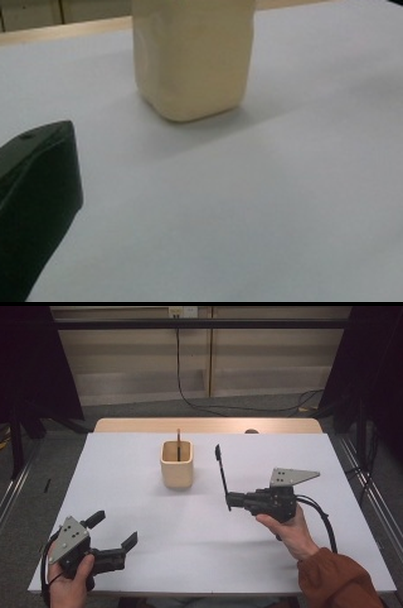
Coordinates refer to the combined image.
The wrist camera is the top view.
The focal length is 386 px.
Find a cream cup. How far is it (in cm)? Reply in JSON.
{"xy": [194, 43], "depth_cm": 27.7}
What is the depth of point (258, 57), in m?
0.445
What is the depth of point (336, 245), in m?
0.229
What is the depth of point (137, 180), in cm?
26.2
